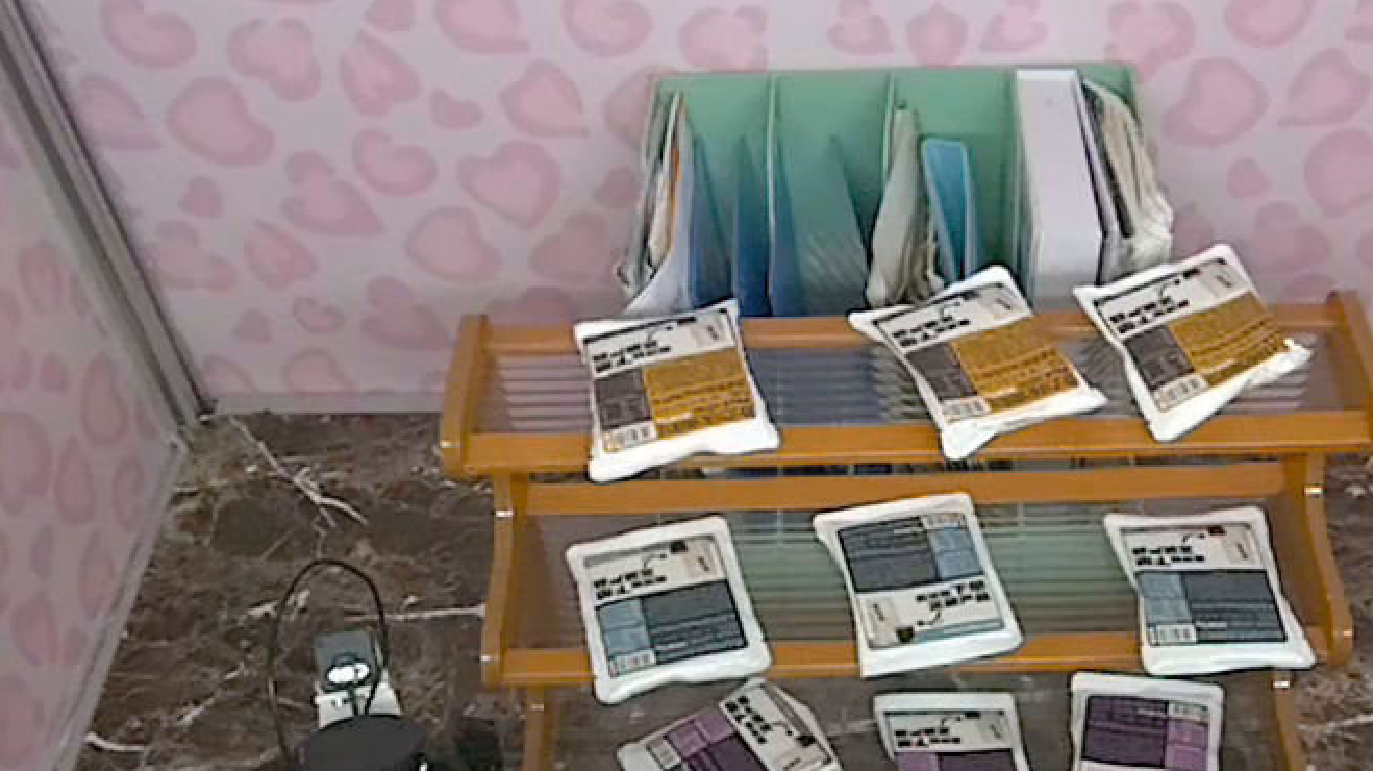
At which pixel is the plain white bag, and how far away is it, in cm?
(711, 769), 98.4 cm
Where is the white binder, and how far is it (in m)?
(1061, 224), 0.964 m
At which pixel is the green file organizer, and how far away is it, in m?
(790, 192), 1.124 m
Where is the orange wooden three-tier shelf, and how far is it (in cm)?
(963, 578), 91.3 cm
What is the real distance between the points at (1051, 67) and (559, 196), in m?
0.36
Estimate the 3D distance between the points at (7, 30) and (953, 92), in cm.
60.8
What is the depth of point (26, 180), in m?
1.06
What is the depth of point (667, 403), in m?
0.81
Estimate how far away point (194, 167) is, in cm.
111.0
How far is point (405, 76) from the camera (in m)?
1.06
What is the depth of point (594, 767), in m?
1.03
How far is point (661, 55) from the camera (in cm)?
105.7
